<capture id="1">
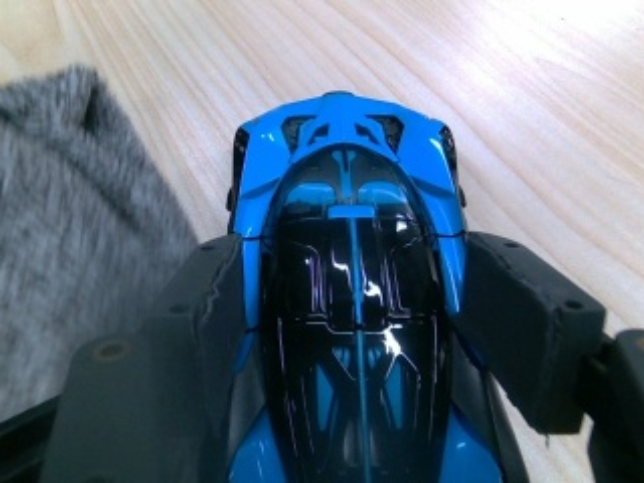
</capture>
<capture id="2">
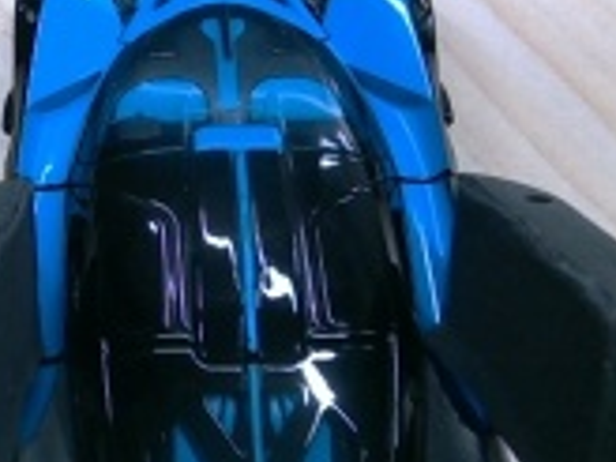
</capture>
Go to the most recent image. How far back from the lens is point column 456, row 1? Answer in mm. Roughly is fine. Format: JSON {"value_mm": 165}
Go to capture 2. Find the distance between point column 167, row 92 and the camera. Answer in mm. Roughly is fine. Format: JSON {"value_mm": 116}
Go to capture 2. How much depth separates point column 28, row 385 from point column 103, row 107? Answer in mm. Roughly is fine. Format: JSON {"value_mm": 35}
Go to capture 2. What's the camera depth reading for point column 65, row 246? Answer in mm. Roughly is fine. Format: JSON {"value_mm": 95}
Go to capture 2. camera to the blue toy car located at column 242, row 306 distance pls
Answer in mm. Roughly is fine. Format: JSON {"value_mm": 94}
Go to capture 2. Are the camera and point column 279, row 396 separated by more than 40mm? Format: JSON {"value": true}
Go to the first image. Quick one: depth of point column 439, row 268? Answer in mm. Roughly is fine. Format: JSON {"value_mm": 109}
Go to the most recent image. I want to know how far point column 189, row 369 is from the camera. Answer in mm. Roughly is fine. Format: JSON {"value_mm": 91}
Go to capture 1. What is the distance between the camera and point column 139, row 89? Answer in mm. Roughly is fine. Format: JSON {"value_mm": 175}
